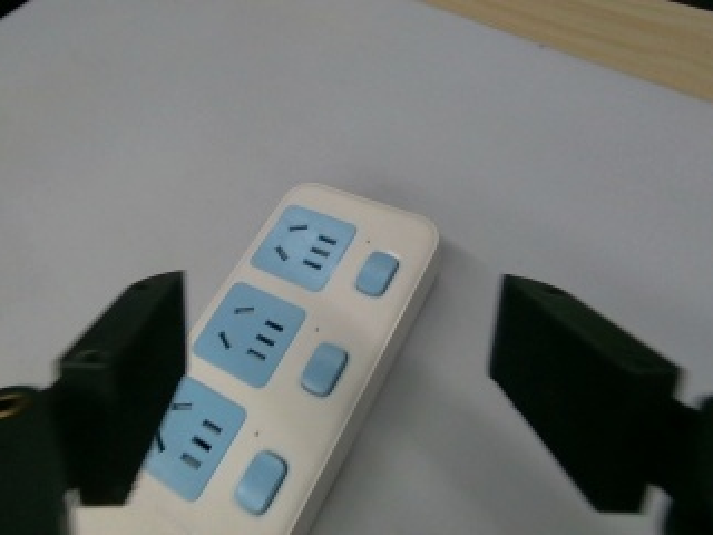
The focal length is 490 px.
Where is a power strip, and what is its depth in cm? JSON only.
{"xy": [306, 319], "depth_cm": 18.1}
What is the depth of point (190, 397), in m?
0.174
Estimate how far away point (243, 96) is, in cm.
30.1
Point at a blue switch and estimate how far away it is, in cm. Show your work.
Pixel: (264, 475)
Edges: (248, 508), (274, 455)
Size in the image = sqrt((274 - 248)^2 + (508 - 455)^2) = 59 px
True size: about 1.8 cm
Distance = focal length * true size / size in the image = 490 * 1.8 / 59 = 14.9 cm
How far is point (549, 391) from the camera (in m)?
0.082
